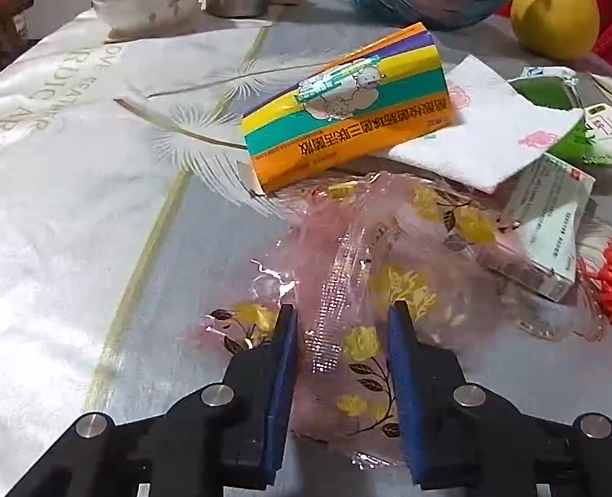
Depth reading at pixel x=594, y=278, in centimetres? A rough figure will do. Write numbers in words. Seventeen centimetres.
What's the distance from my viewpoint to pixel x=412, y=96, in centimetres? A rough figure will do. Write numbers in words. Eighteen centimetres.
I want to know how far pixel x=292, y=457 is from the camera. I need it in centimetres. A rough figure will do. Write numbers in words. Twelve centimetres.
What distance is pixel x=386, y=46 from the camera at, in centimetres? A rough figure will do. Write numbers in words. Eighteen centimetres.
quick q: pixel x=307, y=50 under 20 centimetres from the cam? No.
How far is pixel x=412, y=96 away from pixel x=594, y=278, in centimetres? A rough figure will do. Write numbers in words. Thirteen centimetres.
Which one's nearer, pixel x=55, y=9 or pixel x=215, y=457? Pixel x=215, y=457.
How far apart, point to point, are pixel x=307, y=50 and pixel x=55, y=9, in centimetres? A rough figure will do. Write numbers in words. Two hundred thirty-nine centimetres.
